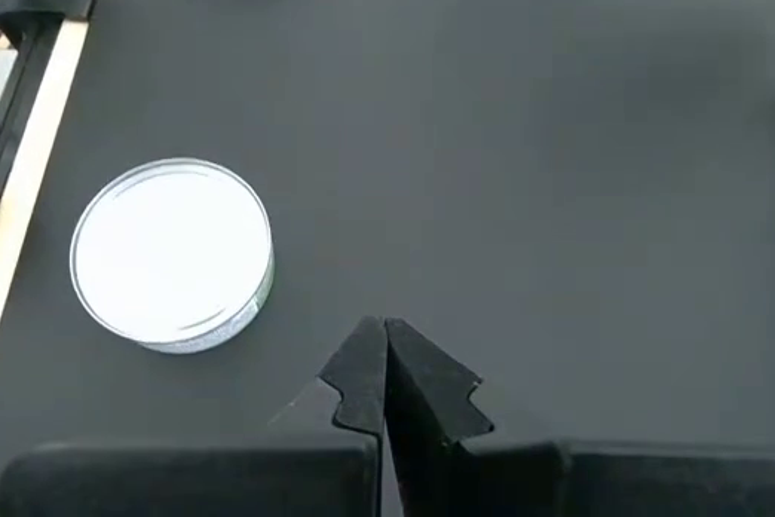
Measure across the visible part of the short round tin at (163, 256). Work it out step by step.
Physical size ~ 8.5 cm
Edge pixels: (70, 256), (272, 256)
Size in the image = 272 - 70 = 202 px
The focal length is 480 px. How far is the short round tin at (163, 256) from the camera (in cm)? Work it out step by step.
Depth = focal length * physical size / size in the image = 480 * 8.5 / 202 = 20.2 cm
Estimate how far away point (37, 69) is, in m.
0.286
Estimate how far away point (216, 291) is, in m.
0.202
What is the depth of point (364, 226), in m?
0.253
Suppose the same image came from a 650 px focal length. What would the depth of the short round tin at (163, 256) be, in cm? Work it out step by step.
Depth = focal length * physical size / size in the image = 650 * 8.5 / 202 = 27.4 cm
